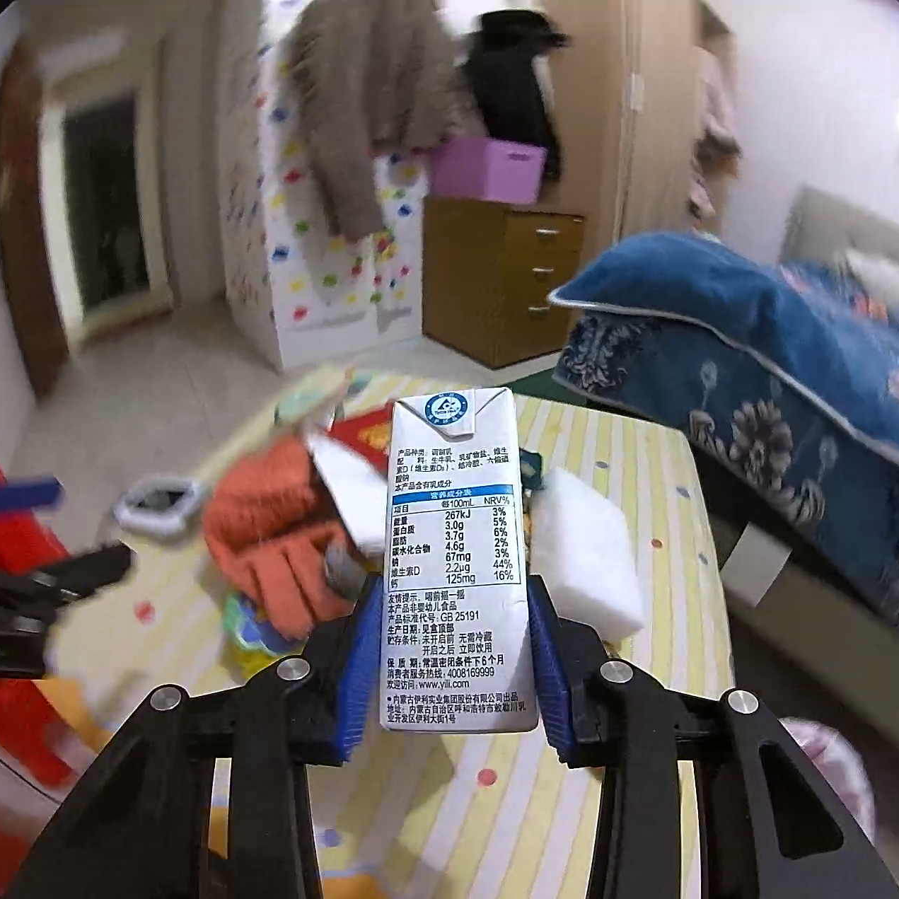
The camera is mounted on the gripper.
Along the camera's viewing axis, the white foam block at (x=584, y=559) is 22.8cm out.
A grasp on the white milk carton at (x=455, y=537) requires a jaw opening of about 3.9cm.
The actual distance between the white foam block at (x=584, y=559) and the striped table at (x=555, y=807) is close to 13.3cm.
